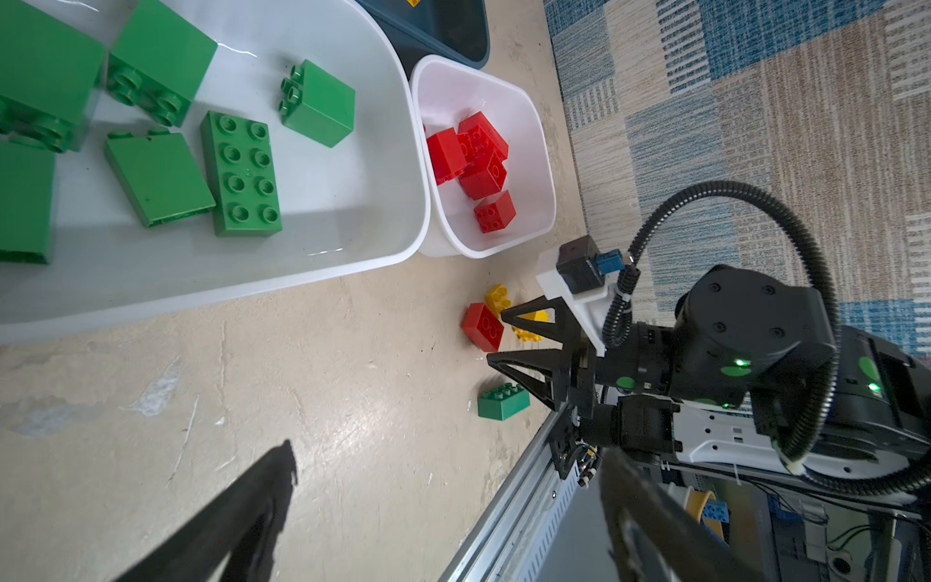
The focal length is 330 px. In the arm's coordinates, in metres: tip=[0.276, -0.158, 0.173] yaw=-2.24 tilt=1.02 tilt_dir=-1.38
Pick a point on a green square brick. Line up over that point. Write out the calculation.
Green square brick: pixel (160, 53)
Going straight down, the gripper lands at: (253, 415)
Error right in the image ≈ -0.075 m
Error up in the image ≈ 0.168 m
Image right, in the arm's axes = (cos(yaw), sin(yaw)) = (cos(-2.24), sin(-2.24)) = (-0.620, -0.784)
Image up, in the arm's axes = (-sin(yaw), cos(yaw)) = (0.784, -0.620)
Move = error right × image right + error up × image up = -0.075 × (-0.620, -0.784) + 0.168 × (0.784, -0.620) = (0.178, -0.045) m
New position = tip + move = (0.276, -0.158) + (0.178, -0.045) = (0.454, -0.203) m
Distance to move = √(0.178² + (-0.045)²) = 0.184 m
Lined up before moving (within 0.02 m)? 0.184 ≥ 0.02, so no
